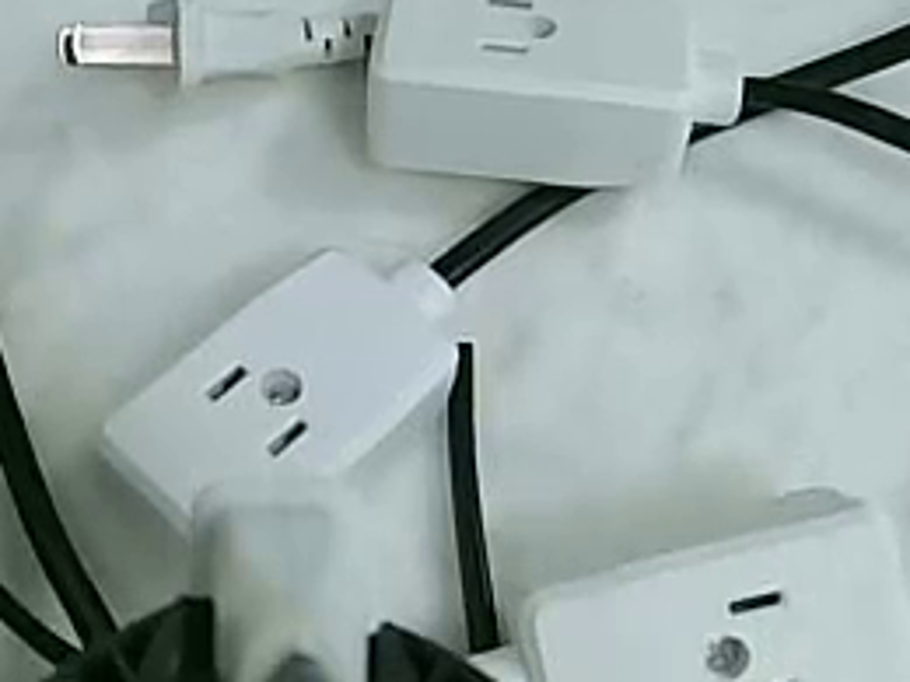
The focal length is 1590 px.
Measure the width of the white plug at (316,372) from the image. 1.1 inches
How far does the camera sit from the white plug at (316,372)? 8.8 inches
